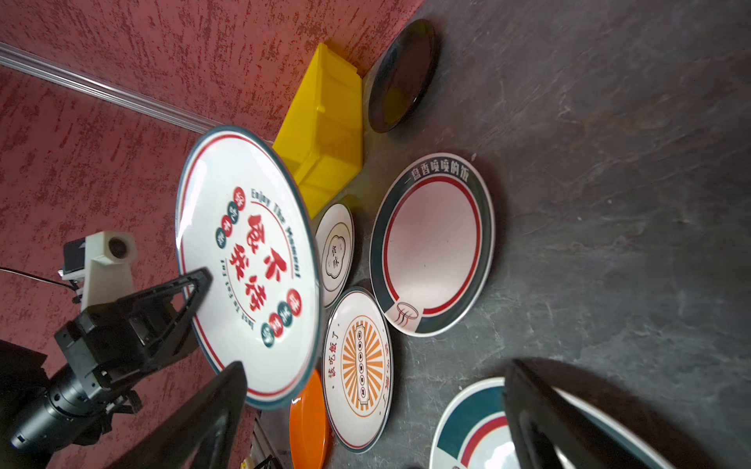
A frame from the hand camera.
Query: Is the top plate at (473,442) leftward or rightward of the gripper?
Result: right
Query: What is the forward (approach-axis) distance from the jaw tips to the white plate at (335,233)? Measure in centimetres. A rough figure will do.
Result: 38cm
Query: Give the horizontal offset in the image from the fingertips to the yellow plastic bin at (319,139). Measure in centimetres. A rough figure will do.
Result: 8cm to the left
